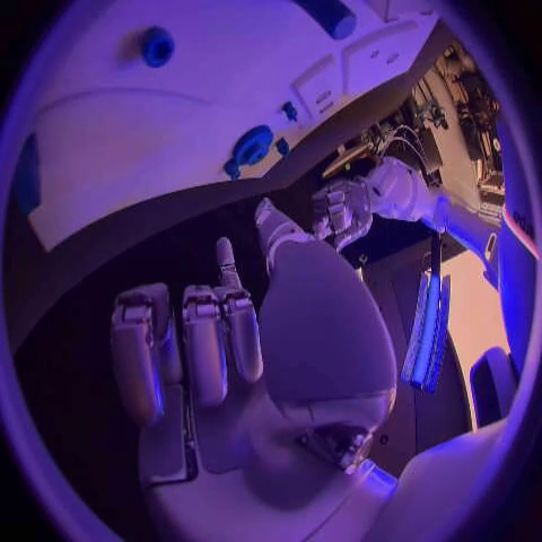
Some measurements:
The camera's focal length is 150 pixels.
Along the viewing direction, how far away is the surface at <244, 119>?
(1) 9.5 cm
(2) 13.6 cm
2

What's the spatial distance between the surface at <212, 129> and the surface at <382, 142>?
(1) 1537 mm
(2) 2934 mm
1

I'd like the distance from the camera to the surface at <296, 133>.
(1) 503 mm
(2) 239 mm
2

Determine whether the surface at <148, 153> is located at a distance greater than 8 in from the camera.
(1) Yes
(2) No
2

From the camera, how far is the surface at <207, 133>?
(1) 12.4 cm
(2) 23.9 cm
1

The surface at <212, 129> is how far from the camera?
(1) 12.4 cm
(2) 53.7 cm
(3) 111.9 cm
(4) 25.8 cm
1

